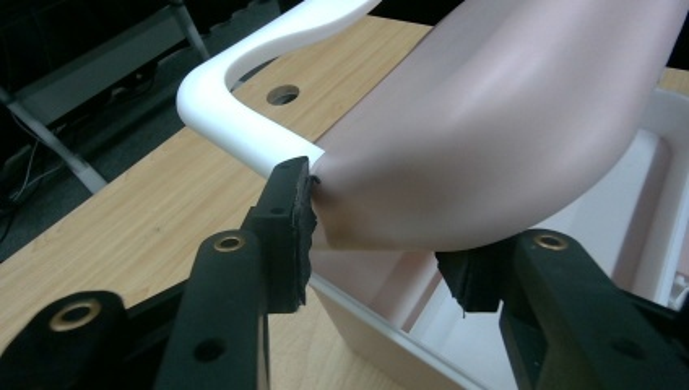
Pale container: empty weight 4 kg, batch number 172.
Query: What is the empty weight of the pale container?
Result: 4 kg
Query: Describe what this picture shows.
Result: Black gripper fingers are at a smooth pinkish object with a white handle, above a pale open container on a wooden table.
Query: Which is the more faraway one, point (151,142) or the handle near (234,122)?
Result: point (151,142)
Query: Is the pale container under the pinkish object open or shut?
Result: Open at the top
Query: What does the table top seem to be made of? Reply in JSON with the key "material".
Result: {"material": "wood"}
